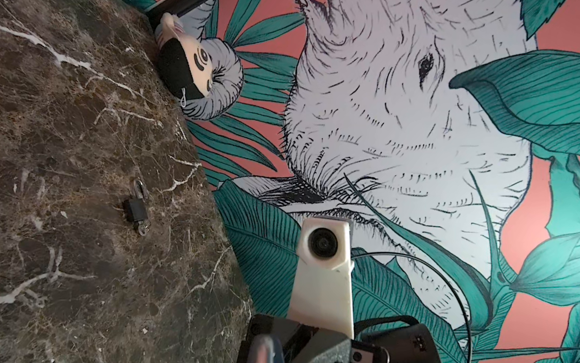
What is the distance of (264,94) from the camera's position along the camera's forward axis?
706 millimetres

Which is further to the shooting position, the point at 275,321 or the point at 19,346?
the point at 19,346

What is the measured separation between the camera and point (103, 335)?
0.30 meters

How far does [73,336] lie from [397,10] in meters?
0.71

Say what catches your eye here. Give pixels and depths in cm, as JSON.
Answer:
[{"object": "small black padlock", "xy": [136, 210], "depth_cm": 40.3}]

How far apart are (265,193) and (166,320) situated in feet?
1.23

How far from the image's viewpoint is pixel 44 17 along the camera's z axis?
0.38 m

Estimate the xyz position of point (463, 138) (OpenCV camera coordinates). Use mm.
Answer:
(331, -74, 649)

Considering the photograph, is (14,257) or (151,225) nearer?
(14,257)

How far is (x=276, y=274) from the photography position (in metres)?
0.74

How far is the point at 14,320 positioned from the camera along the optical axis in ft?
0.77

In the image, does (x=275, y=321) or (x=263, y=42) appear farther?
(x=263, y=42)

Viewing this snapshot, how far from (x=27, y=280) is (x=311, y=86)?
57.7 cm

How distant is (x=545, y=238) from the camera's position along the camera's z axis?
0.64m

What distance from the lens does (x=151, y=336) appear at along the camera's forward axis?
0.37 meters

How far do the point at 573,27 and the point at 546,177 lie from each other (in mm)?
239

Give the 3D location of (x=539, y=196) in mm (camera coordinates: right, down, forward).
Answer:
(468, 30, 635)

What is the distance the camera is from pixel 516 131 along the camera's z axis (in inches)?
24.86
